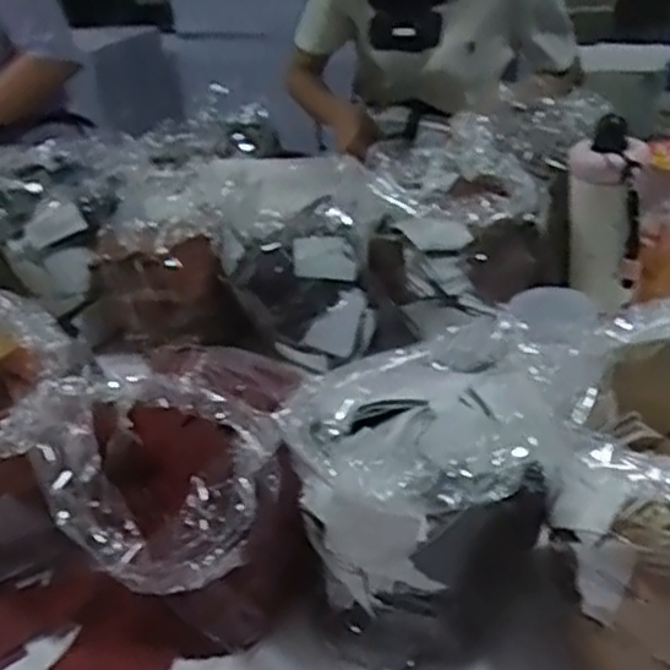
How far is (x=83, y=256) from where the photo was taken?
109.3cm

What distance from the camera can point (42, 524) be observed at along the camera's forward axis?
2.326ft

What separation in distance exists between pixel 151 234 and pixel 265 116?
0.992 metres

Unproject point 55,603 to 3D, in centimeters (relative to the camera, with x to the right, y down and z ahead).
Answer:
(-22.4, 21.5, 67.4)

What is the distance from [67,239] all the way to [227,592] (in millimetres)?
627

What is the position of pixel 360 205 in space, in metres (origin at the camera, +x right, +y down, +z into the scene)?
(0.029, -0.147, 0.964)

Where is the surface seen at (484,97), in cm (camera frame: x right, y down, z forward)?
(19.9, -31.6, 113.1)

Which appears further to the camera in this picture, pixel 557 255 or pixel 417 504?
pixel 557 255

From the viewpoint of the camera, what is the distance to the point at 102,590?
2.171ft

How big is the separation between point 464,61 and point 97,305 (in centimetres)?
78.9

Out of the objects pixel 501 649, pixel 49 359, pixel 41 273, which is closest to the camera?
pixel 501 649

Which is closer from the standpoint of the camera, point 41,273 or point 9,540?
point 9,540

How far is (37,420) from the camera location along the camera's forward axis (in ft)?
2.164

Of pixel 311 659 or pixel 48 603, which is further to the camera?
pixel 48 603

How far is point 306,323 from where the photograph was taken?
939 mm

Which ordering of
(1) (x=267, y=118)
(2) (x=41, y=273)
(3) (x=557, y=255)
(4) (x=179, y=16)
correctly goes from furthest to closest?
(4) (x=179, y=16), (1) (x=267, y=118), (2) (x=41, y=273), (3) (x=557, y=255)

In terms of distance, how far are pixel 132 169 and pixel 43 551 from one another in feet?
1.954

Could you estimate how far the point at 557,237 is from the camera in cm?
100.1

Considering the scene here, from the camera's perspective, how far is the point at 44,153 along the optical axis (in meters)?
1.214

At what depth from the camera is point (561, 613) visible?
0.586 m

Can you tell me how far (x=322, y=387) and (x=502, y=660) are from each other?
23.0 cm

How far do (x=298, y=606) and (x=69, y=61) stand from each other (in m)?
1.737

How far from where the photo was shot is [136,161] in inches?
45.43
